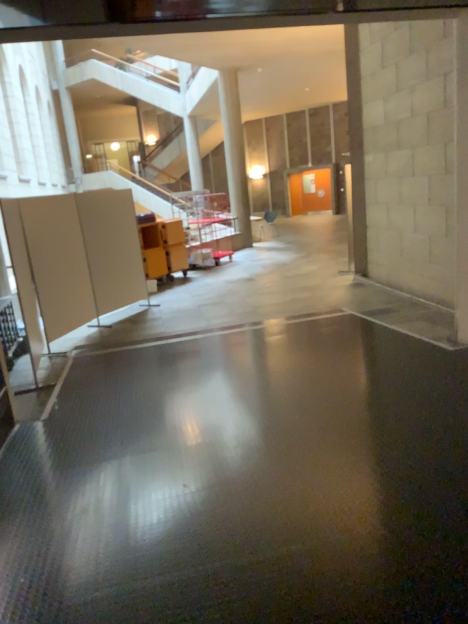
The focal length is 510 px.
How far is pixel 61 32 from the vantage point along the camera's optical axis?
3.64 m

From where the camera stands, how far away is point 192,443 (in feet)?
10.8

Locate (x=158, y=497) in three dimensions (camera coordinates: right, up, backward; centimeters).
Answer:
(-40, -99, -270)

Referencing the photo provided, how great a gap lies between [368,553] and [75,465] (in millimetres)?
1883

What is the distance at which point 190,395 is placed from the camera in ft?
13.7

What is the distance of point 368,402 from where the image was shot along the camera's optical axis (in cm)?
361

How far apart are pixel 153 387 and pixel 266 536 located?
239 cm

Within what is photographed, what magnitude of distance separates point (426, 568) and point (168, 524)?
1.16 metres

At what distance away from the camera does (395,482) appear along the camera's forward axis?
2.56 m

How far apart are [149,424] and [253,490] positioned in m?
1.28

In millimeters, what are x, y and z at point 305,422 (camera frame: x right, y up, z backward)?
(465, -744, -3408)

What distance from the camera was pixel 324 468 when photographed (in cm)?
279

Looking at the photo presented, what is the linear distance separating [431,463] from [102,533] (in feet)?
5.60

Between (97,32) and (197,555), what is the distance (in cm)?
348

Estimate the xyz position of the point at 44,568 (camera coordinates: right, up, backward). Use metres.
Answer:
(-0.83, -1.13, -2.23)

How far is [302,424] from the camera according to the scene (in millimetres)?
3375

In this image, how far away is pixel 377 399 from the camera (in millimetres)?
3600

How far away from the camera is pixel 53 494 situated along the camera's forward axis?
9.35ft
